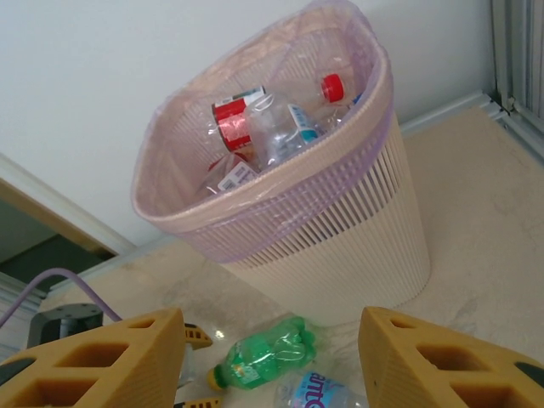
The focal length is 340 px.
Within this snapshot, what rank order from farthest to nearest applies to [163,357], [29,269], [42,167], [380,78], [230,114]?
1. [29,269]
2. [42,167]
3. [230,114]
4. [380,78]
5. [163,357]

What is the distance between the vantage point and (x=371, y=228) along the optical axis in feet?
0.980

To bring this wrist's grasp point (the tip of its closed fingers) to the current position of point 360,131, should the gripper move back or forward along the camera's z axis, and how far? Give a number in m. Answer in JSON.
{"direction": "forward", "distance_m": 0.128}

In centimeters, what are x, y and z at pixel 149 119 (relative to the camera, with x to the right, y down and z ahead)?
(-23.7, -16.2, 65.4)

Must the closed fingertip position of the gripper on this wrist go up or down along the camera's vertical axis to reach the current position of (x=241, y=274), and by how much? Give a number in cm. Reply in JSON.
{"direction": "down", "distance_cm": 3.9}

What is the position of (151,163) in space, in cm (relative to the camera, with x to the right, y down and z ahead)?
(-12.4, -4.0, 35.1)

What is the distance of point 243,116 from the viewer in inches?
15.18

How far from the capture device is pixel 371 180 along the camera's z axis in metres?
0.258

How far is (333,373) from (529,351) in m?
0.210

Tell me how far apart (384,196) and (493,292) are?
222 mm

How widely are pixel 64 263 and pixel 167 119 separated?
2.746m

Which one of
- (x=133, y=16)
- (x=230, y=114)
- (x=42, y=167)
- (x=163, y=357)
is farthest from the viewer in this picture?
(x=42, y=167)

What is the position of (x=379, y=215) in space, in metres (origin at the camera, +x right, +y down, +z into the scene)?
(0.095, 0.012, 0.291)

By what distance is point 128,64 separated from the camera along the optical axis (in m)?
0.575

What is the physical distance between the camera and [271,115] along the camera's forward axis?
347 millimetres

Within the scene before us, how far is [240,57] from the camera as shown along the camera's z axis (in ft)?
1.336

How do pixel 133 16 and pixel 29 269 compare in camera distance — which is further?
pixel 29 269

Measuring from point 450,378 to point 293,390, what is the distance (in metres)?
0.355

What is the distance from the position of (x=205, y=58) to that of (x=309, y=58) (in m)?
0.248

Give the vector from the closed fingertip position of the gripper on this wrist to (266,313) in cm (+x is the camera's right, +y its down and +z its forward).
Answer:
(-0.6, 14.0, 42.7)

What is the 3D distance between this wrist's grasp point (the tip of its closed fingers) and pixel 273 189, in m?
0.144

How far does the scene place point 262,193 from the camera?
0.767 ft

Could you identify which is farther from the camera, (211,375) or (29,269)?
(29,269)

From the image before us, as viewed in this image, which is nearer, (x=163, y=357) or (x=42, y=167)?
(x=163, y=357)

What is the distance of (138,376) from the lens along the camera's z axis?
2.55 inches

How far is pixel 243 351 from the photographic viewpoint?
43.4cm

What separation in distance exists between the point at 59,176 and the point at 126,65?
331 millimetres
